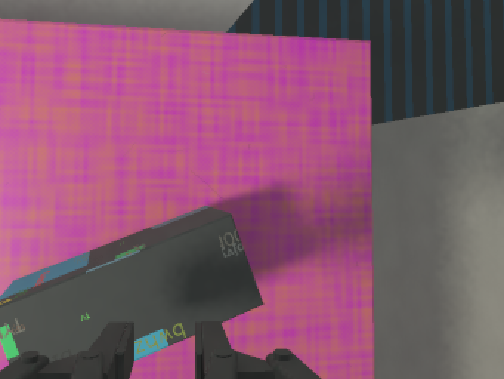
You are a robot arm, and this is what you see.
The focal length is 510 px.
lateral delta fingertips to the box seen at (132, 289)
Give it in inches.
Left 0.6 in.
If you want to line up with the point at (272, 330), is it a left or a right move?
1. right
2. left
1
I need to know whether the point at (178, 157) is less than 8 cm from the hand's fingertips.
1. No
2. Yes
1
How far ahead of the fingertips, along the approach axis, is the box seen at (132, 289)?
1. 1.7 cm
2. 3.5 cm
2
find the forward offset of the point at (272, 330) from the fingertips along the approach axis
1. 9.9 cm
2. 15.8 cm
1
